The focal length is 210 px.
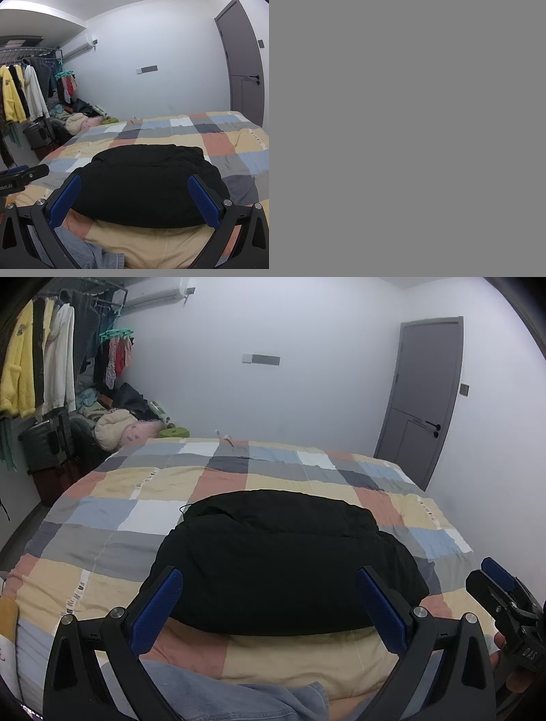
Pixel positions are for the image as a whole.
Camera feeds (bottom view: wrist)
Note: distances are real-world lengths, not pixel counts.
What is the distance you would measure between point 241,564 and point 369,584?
9.85 inches

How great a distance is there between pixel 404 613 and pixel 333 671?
1.126ft

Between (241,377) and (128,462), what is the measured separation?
1374 mm

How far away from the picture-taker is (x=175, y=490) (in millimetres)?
702

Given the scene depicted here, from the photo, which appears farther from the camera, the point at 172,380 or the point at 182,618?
the point at 172,380

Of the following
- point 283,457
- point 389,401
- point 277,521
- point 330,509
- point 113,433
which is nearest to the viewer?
point 277,521

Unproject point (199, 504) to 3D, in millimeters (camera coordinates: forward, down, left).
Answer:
(485, -5, 164)

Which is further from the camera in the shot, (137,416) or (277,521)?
(137,416)

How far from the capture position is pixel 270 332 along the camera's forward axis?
1.44m

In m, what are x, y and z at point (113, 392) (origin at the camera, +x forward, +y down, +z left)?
(1.378, -1.086, 1.485)

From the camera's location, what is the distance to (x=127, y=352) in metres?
1.12

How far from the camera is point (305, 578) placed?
1.037 ft

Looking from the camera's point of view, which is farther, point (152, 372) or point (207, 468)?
point (152, 372)

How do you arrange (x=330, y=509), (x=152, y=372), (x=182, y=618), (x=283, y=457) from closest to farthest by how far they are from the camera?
(x=182, y=618) → (x=330, y=509) → (x=283, y=457) → (x=152, y=372)

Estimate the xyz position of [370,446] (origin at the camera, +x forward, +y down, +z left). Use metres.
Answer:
(2.132, -0.680, -1.162)

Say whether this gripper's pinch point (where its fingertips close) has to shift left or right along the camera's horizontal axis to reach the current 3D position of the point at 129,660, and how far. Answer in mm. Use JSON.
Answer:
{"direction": "left", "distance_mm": 43}

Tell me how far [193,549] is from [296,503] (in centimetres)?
23.1

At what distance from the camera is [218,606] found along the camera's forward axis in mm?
294

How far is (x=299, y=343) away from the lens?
4.947 feet

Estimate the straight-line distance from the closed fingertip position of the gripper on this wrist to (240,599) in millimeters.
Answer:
203

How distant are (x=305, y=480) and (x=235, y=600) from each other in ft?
2.14

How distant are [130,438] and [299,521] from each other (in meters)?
1.78

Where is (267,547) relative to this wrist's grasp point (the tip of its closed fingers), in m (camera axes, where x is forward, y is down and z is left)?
(0.209, 0.032, 0.001)

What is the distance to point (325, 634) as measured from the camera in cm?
35.5

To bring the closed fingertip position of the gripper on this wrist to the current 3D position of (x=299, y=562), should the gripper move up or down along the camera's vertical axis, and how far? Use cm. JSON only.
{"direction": "down", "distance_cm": 5.6}

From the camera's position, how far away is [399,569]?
35.6cm

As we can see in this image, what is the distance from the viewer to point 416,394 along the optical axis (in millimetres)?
1354
